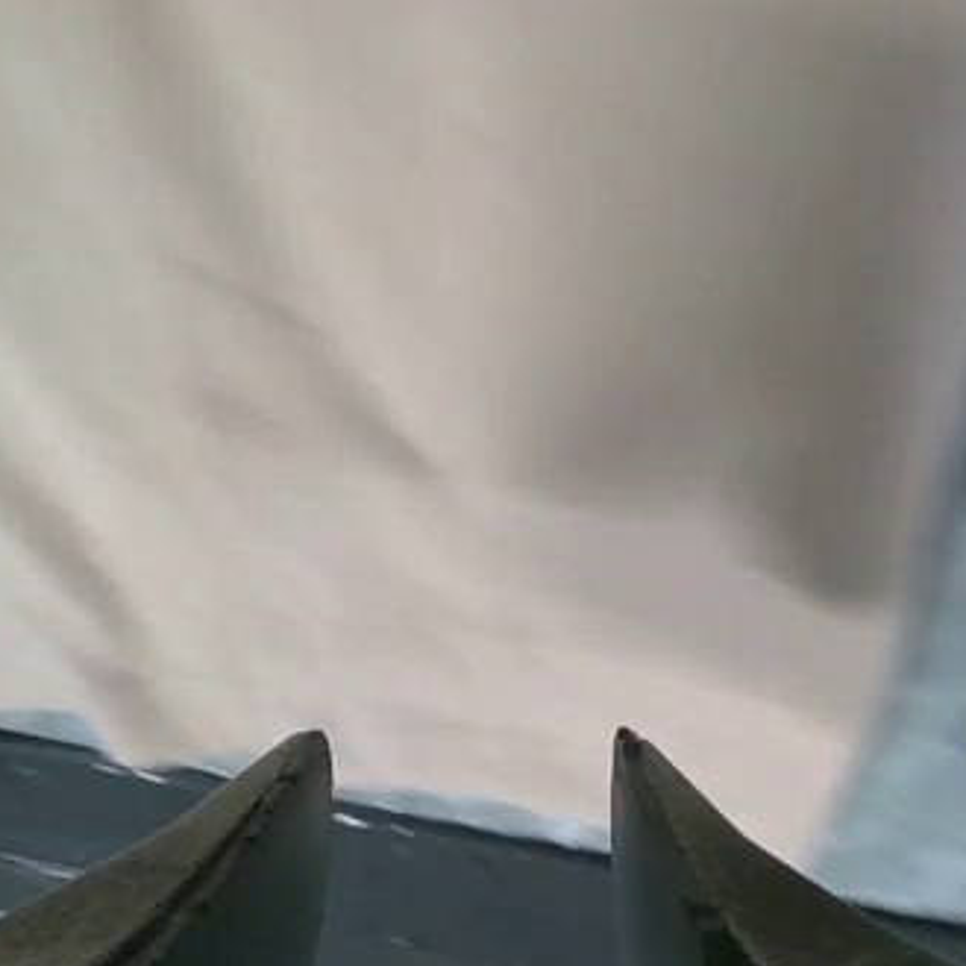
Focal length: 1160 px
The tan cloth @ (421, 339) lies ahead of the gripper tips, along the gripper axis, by 5 centimetres.
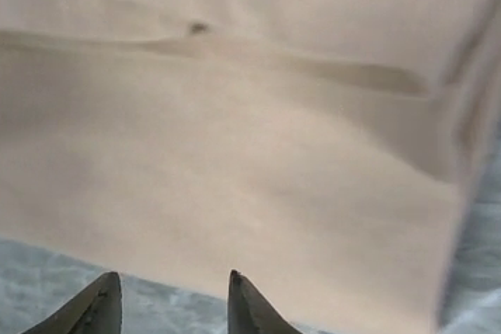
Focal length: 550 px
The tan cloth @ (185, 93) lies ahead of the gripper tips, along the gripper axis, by 9 centimetres.
